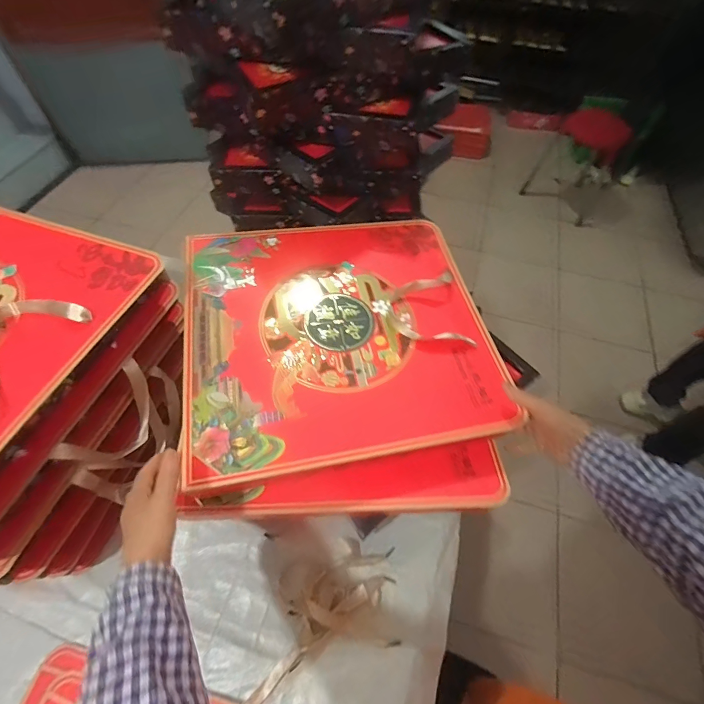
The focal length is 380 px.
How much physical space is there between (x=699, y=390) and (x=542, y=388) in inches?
17.50

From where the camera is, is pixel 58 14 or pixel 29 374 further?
pixel 58 14

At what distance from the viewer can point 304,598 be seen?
586mm

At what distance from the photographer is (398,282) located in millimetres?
656

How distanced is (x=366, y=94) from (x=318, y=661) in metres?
0.906

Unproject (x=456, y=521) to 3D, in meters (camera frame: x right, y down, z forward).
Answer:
(0.187, 0.303, 0.681)

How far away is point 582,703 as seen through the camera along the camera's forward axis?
1.044 m

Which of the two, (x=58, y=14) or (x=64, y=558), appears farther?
(x=58, y=14)

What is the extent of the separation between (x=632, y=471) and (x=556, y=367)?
1303 millimetres

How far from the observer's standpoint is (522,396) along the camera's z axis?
49.7 centimetres

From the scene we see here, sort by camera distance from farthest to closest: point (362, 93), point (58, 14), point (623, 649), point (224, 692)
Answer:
point (58, 14) → point (623, 649) → point (362, 93) → point (224, 692)

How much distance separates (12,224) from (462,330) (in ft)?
2.346

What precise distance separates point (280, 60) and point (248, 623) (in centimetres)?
87.5

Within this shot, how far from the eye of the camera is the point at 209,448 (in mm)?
485

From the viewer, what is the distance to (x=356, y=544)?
2.048 ft

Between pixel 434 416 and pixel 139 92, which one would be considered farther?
pixel 139 92

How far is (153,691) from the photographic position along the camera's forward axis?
0.923 ft

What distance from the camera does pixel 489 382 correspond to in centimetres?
55.8

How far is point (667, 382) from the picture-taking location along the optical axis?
4.177ft

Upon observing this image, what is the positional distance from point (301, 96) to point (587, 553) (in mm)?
1384

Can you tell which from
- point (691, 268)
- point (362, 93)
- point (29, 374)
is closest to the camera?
point (29, 374)

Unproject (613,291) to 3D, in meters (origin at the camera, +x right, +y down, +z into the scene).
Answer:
(1.156, -0.270, 1.680)

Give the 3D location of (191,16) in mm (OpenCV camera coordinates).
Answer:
(-254, -530, 600)
